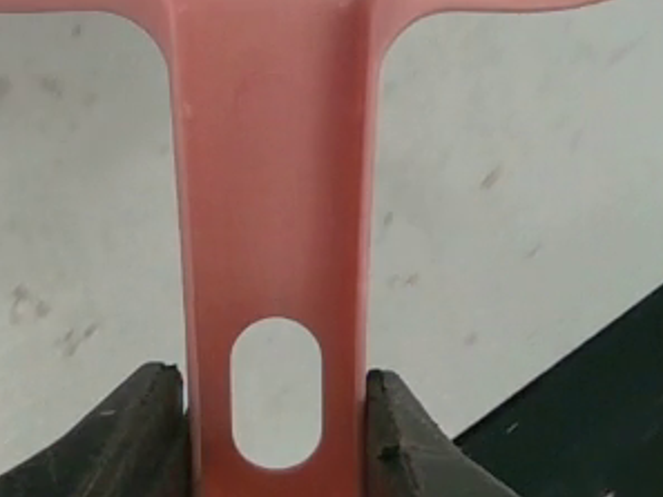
Q: Distance of pixel (184, 83) from the lens? Tell me briefly.
A: It's roughly 120 millimetres from the lens.
Q: Distance of pixel (224, 139) from the lens? Tell me briefly.
A: Somewhere near 122 millimetres.
Q: what is distance between pixel (302, 275) and pixel (407, 101)
Tell me briefly.
A: I'd say 281 millimetres.
Q: In the actual world, pixel (322, 150) is how far from pixel (184, 83)? Tell me briefly.
A: It's about 19 millimetres.
Q: how far is pixel (224, 139) from pixel (208, 455) in real life
Tell me briefly.
A: Estimated: 43 millimetres.
